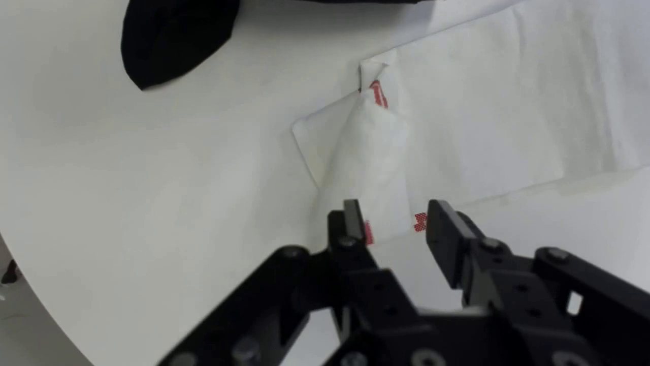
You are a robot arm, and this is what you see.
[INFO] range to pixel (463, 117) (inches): 13
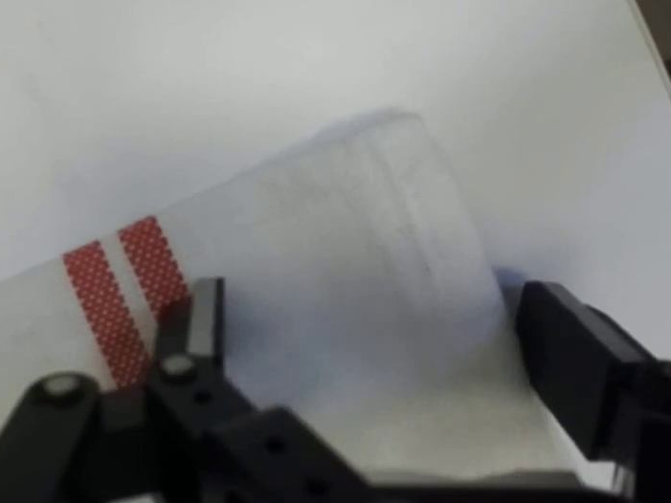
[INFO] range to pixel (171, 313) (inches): 6
